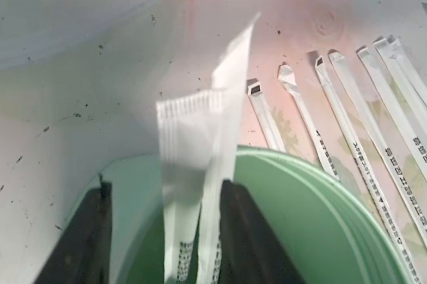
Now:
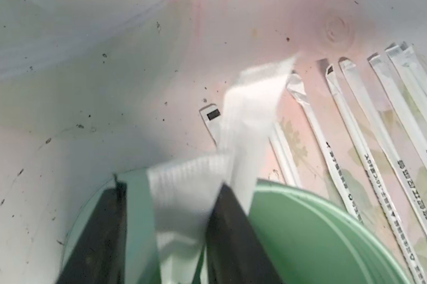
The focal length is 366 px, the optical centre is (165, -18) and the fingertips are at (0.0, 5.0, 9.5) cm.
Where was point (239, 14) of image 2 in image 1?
[232, 8]
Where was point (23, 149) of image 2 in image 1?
[22, 137]
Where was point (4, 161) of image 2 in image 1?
[3, 148]
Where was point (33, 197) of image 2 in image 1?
[31, 183]
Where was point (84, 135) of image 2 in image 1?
[81, 123]
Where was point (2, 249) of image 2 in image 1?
[2, 233]
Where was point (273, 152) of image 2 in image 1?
[265, 140]
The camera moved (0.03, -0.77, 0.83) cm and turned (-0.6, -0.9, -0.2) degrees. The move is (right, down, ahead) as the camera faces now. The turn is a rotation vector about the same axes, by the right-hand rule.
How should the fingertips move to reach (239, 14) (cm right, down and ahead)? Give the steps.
Same point in image 1: (232, 8)
Lens distortion: small
With the camera's turn undone = (232, 8) rotated by (0.6, 0.9, 0.2) degrees = (238, 4)
Parallax in y = 4 − 14 = -10 px
Pixels from centre = 4 − (-18) = 22 px
Depth = (focal length × move down − pixels from centre × move ahead) ÷ parallax = (366 × (-0.77) − 22 × 0.83) ÷ (-10) = (-281.82 − 18.26) ÷ (-10) = -300.08 ÷ (-10) = 30.0 cm
Right of the camera ≈ 6.1 cm
Down from the camera ≈ 2.4 cm
Offset = (right, down, depth) − fingertips = (6.1, 2.4, 30.0) − (0.0, 5.0, 9.5) = (6.1, -2.6, 20.5) cm
Would the fingertips close on that exact spot? no
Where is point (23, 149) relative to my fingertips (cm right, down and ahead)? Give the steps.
Same point in image 1: (22, 137)
Lens distortion: small
With the camera's turn undone = (22, 137) rotated by (0.6, 0.9, 0.2) degrees = (29, 131)
Parallax in y = 131 − 149 = -18 px
Pixels from centre = 131 − (-18) = 149 px
Depth = (focal length × move down − pixels from centre × move ahead) ÷ parallax = (366 × (-0.77) − 149 × 0.83) ÷ (-18) = (-281.82 − 123.67) ÷ (-18) = -405.49 ÷ (-18) = 22.5 cm
Right of the camera ≈ -8.7 cm
Down from the camera ≈ 9.6 cm
Offset = (right, down, depth) − fingertips = (-8.7, 9.6, 22.5) − (0.0, 5.0, 9.5) = (-8.7, 4.6, 13.0) cm
Would the fingertips close on that exact spot? no
